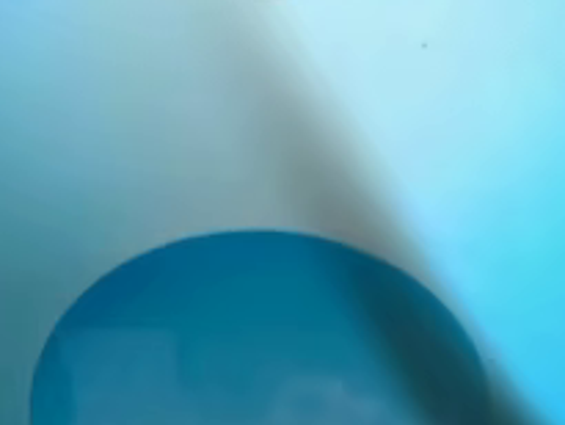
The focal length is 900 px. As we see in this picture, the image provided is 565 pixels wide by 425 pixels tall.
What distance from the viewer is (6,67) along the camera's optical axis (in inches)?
2.59

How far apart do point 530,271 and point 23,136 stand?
4.1 centimetres

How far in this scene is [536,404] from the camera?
3.06 inches

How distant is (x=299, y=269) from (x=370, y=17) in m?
0.021

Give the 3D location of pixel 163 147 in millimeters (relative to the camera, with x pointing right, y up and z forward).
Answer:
(-9, 5, 68)

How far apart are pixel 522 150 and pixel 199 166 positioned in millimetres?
25

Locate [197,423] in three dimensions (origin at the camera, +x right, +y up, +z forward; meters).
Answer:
(-0.008, -0.019, 0.079)

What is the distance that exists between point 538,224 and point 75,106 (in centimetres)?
3.7

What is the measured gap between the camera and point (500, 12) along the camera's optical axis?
6.5 centimetres

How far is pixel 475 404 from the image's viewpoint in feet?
0.255

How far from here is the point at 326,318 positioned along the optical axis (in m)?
0.074

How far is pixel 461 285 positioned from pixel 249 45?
0.026 m

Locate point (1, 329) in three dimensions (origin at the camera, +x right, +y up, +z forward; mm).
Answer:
(-24, -10, 74)

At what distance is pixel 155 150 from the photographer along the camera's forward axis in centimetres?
6.8

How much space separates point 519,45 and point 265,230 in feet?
0.077

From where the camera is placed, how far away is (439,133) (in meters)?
0.068

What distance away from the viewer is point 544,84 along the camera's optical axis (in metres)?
0.067

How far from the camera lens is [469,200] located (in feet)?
0.231
